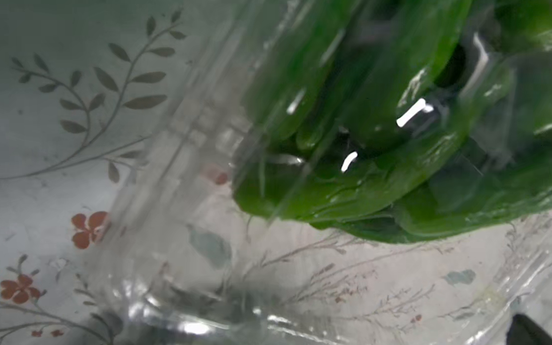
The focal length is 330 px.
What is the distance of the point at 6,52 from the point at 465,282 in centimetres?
23.2

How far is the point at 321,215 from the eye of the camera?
0.123m

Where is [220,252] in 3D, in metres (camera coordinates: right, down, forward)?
(-0.022, 0.032, 0.157)

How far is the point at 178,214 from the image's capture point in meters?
0.146

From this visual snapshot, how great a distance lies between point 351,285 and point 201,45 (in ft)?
0.433

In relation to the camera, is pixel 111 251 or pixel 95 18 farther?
pixel 111 251

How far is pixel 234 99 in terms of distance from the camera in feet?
0.414

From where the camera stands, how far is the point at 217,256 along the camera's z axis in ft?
0.519

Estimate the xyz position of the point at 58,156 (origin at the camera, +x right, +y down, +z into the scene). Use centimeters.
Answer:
(-7.1, -0.6, 13.0)

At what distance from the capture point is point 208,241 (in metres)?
0.154

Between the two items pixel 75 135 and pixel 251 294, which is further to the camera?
pixel 251 294

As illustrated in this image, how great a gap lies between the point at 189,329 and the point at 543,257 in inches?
8.45

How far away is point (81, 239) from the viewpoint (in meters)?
0.146

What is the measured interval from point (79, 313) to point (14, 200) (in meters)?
0.054

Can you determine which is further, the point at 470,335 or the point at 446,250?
the point at 470,335

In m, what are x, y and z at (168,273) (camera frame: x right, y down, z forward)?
(-0.044, 0.040, 0.159)

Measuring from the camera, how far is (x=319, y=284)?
0.175 m

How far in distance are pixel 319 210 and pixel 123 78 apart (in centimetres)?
7.8

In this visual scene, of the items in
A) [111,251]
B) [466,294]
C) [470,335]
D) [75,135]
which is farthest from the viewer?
[470,335]

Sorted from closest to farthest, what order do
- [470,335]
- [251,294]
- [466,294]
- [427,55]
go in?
1. [427,55]
2. [251,294]
3. [466,294]
4. [470,335]

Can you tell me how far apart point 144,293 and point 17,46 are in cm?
9.9

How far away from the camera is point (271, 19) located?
4.51 inches

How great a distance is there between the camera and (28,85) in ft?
0.388
